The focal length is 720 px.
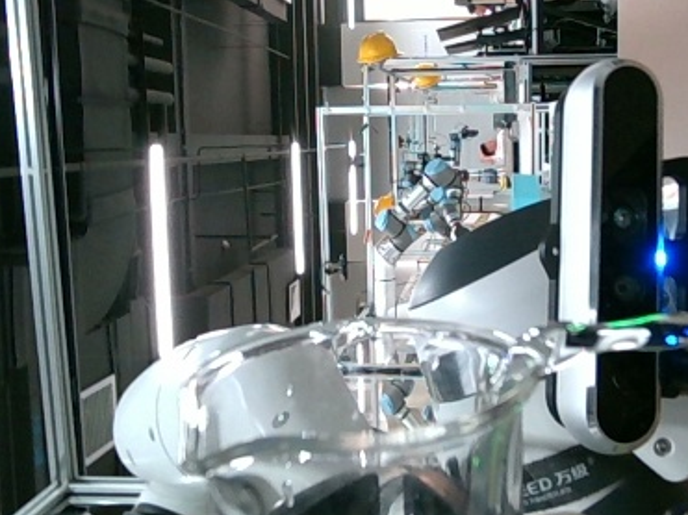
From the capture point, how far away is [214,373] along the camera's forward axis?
121mm

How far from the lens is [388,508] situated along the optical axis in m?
0.11

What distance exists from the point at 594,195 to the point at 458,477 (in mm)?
105

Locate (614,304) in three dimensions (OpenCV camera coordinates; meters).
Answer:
(0.072, 0.013, 0.184)

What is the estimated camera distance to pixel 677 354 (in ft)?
0.62

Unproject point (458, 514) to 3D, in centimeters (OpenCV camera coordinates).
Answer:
(1.7, 3.8, 10.7)

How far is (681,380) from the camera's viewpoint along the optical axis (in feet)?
0.62

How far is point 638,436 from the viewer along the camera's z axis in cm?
18.5

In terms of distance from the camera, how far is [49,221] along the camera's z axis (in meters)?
1.51

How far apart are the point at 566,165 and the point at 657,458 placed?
11.8 centimetres

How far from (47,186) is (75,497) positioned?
0.65 metres

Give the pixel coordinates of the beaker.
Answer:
[369,484]

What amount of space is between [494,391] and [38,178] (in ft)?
4.95

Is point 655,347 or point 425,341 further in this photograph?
point 655,347

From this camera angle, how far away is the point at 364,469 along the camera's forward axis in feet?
0.35

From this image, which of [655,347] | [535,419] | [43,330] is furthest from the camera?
[43,330]

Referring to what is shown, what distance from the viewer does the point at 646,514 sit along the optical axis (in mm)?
274

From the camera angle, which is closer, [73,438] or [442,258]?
[442,258]
